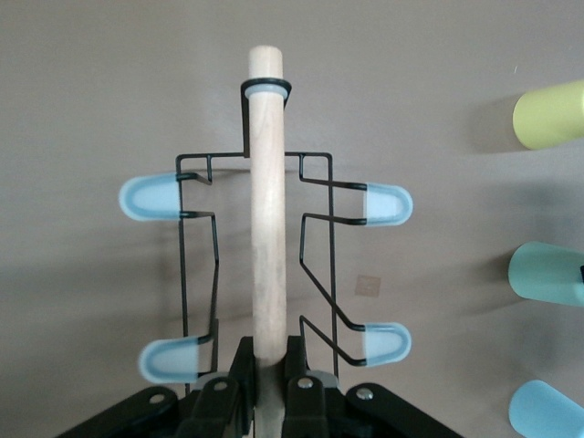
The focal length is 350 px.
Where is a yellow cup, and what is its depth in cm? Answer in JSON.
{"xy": [548, 114], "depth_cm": 40.2}
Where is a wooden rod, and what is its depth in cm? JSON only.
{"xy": [266, 104], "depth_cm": 13.3}
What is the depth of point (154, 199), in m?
0.150
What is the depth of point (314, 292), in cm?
38.8
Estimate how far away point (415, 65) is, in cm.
40.7
